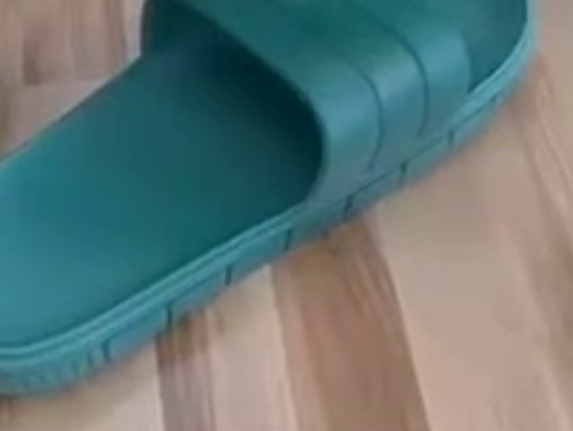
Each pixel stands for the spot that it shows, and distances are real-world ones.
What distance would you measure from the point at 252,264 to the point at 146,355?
0.157 feet

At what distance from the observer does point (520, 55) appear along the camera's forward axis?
1.186ft

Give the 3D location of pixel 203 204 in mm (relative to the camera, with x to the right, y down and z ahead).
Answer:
(-28, -3, 319)

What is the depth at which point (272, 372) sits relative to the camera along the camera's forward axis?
312 mm

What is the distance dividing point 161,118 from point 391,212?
9.2 cm

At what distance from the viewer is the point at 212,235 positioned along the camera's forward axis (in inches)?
12.31

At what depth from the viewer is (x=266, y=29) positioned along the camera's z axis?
0.317m

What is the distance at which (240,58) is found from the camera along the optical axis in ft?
1.091

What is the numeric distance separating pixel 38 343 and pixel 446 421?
0.133 m

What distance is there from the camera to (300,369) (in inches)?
12.30

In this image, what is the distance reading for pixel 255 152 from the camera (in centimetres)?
32.8

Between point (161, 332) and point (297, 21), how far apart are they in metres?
0.115

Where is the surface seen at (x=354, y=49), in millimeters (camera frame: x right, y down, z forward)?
(23, -54, 318)

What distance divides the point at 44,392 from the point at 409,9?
18.3 centimetres

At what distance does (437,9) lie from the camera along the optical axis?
0.354 m

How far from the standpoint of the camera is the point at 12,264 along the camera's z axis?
30.2 centimetres

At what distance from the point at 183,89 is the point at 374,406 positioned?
132mm

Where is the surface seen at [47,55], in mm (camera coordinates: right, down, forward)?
(-98, -65, 398)
